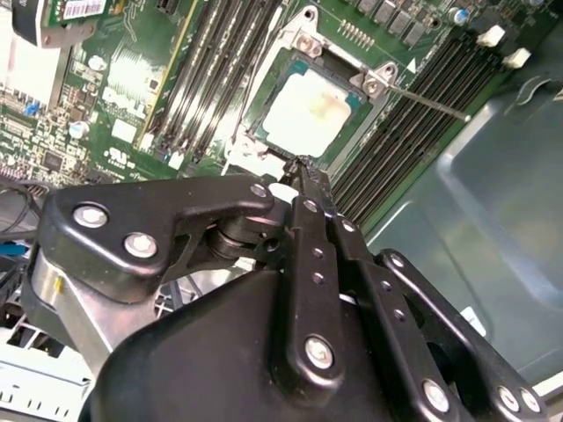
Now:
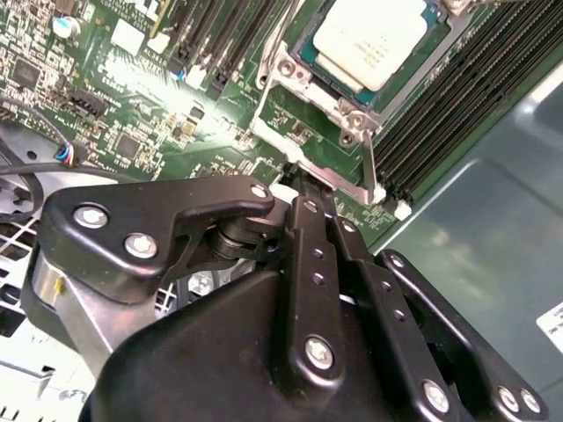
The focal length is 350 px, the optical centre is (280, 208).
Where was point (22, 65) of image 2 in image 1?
[49, 156]
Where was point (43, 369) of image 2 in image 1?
[83, 380]
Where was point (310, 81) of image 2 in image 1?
[266, 152]
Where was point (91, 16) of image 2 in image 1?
[96, 119]
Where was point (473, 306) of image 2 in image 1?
hidden
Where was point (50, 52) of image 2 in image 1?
[68, 145]
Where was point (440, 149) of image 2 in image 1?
[380, 193]
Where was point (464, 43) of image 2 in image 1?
[386, 114]
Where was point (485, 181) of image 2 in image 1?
[413, 221]
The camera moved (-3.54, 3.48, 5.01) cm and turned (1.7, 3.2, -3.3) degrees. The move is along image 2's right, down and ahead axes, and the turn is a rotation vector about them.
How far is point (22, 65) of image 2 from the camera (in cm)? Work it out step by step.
Same point in image 1: (49, 156)
Lens distortion: small
With the camera's turn undone = (49, 156) rotated by (-1.7, -3.2, 3.3) degrees = (24, 151)
Shift in y = 151 − 65 = 86 px
Pixels from centre = 151 − 208 = -57 px
Depth = (focal length × move down − pixels from centre × move ahead) ÷ shift = (350 × 3.48 − (-57) × 5.01) ÷ 86 = (1218 − (-285.57)) ÷ 86 = 1503.57 ÷ 86 = 17.5 cm
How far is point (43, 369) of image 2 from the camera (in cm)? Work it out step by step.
Same point in image 1: (83, 380)
Lens distortion: small
With the camera's turn undone = (83, 380) rotated by (-1.7, -3.2, 3.3) degrees = (43, 387)
Shift in y = 387 − 369 = 18 px
Pixels from centre = 387 − 208 = 179 px
Depth = (focal length × move down − pixels from centre × move ahead) ÷ shift = (350 × 3.48 − 179 × 5.01) ÷ 18 = (1218 − 896.79) ÷ 18 = 321.21 ÷ 18 = 17.8 cm
